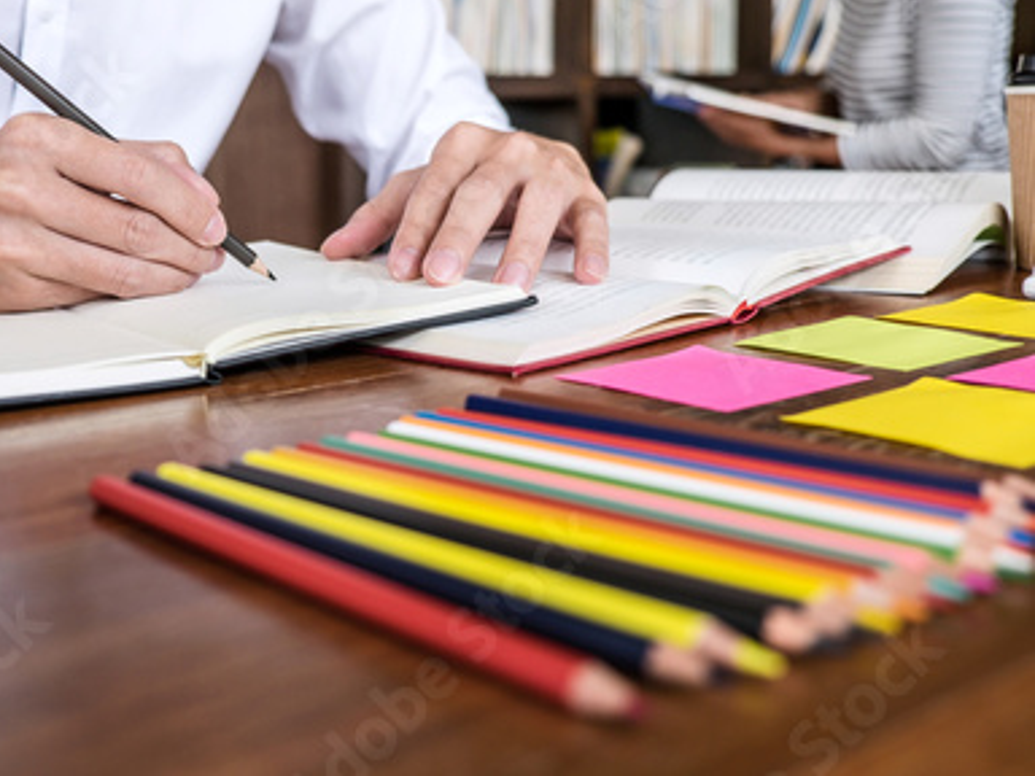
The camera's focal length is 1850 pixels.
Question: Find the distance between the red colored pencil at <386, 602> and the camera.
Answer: about 14.8 inches

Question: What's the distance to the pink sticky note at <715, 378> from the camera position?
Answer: about 22.6 inches

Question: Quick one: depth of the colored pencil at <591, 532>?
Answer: about 15.5 inches

